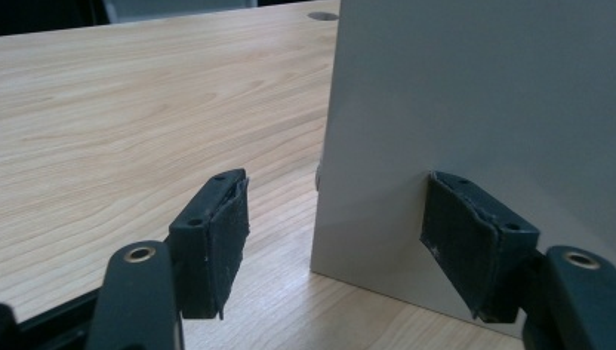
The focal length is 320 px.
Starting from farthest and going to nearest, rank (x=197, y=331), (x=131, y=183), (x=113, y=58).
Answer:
(x=113, y=58) → (x=131, y=183) → (x=197, y=331)

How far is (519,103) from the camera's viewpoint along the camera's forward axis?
3.35 inches

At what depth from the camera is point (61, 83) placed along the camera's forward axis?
0.280 m

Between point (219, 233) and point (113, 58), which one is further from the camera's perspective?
point (113, 58)

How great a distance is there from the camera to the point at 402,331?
13.9 cm

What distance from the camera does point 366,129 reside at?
9.9 centimetres

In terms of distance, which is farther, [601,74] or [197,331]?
[197,331]

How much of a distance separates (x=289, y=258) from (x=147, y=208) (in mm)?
87

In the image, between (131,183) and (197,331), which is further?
(131,183)

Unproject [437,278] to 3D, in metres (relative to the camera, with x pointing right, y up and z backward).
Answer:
(0.051, -0.041, -0.127)

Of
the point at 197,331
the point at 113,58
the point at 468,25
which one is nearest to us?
the point at 468,25

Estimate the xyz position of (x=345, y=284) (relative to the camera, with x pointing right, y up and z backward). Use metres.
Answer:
(0.018, -0.052, -0.154)

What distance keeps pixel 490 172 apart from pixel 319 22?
44.3cm

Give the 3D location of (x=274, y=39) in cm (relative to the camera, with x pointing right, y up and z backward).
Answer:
(-4.2, 17.1, -40.6)

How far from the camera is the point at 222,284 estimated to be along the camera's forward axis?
0.256 ft

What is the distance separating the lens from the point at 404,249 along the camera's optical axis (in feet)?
0.409

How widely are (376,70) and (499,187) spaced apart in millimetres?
51

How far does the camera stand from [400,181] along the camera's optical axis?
10.6 centimetres

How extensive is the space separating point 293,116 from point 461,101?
19.0cm

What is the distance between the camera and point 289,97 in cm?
29.3

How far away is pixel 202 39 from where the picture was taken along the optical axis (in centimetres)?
39.0

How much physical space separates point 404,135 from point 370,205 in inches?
1.24

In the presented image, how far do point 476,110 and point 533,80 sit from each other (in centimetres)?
1.5
